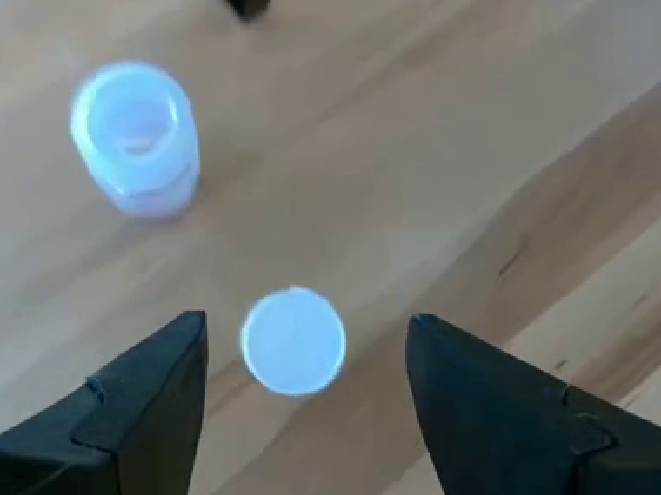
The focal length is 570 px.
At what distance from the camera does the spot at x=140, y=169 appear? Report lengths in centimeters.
Approx. 14.6 cm
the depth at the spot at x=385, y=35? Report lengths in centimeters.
Approx. 22.4 cm
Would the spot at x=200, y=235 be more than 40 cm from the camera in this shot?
No
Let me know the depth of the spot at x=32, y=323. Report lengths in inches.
Approx. 7.1 in
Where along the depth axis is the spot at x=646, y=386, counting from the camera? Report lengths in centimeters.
Approx. 23.1 cm
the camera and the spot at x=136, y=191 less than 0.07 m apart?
No
